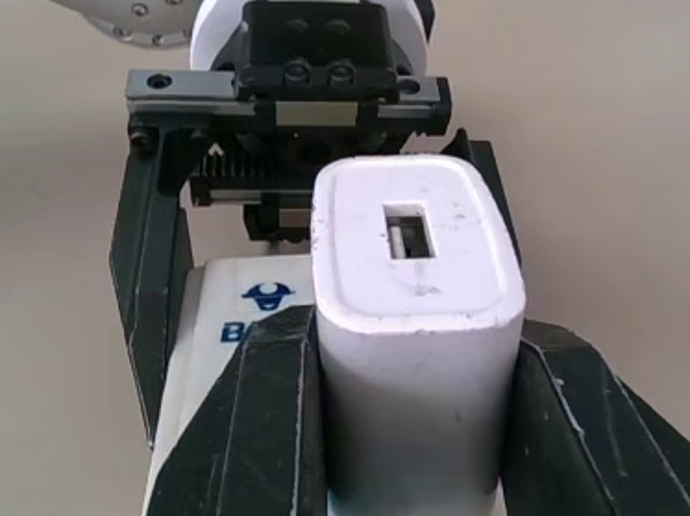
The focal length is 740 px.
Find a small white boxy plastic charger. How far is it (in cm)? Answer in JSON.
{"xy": [417, 376], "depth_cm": 7.9}
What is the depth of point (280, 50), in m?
0.16
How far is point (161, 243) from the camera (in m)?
0.16
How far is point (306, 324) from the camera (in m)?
0.09
